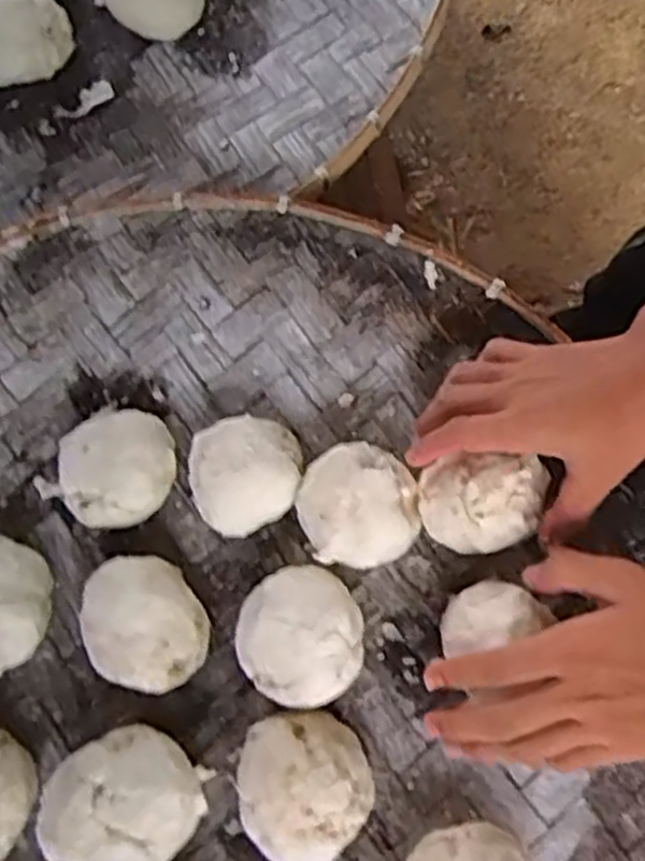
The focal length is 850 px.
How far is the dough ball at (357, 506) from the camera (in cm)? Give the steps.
Opposite edges: (357, 441), (357, 571)
Actual size ≈ 8.5 cm
Size in the image = 571 − 441 = 130 px
Distance = focal length × actual size / size in the image = 850 × 8.5 / 130 = 55.6 cm
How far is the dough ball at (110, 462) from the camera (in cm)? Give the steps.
Opposite edges: (56, 469), (178, 469)
Actual size ≈ 8.3 cm
Size in the image = 178 − 56 = 122 px
Distance = focal length × actual size / size in the image = 850 × 8.3 / 122 = 57.8 cm
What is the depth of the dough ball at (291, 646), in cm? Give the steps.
Opposite edges: (299, 565), (299, 710)
Actual size ≈ 9.3 cm
Size in the image = 710 − 565 = 145 px
Distance = focal length × actual size / size in the image = 850 × 9.3 / 145 = 54.5 cm
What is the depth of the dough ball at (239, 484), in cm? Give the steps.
Opposite edges: (244, 414), (244, 538)
Actual size ≈ 8.3 cm
Size in the image = 538 − 414 = 124 px
Distance = focal length × actual size / size in the image = 850 × 8.3 / 124 = 56.9 cm
